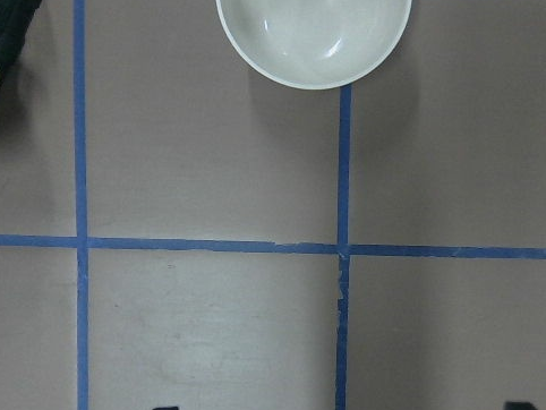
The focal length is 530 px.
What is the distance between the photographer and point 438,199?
47.3 centimetres

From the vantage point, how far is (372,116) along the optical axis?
47.4 cm

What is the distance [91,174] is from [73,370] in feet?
0.60

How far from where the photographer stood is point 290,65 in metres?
0.45

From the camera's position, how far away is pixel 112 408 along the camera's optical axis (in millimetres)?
490

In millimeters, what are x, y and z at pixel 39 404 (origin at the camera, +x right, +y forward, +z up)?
(-218, 492, -187)

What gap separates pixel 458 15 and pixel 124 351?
43.1 cm

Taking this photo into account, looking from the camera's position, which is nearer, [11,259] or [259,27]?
[259,27]

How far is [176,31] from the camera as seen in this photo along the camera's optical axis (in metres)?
0.48

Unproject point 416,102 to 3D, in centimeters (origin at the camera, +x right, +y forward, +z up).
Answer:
(12.9, 47.2, 9.2)

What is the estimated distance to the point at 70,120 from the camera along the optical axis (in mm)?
485

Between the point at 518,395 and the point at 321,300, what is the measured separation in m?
0.21

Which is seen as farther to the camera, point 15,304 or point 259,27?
point 15,304

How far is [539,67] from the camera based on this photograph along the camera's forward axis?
0.47 meters

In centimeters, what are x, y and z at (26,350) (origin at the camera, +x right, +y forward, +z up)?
(-22.8, 49.2, -13.5)

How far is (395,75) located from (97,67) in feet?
0.88

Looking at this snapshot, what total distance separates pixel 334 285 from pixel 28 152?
30.3 centimetres

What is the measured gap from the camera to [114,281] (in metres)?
0.49

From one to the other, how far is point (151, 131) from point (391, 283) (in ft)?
0.85

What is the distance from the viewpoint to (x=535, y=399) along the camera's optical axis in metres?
0.47
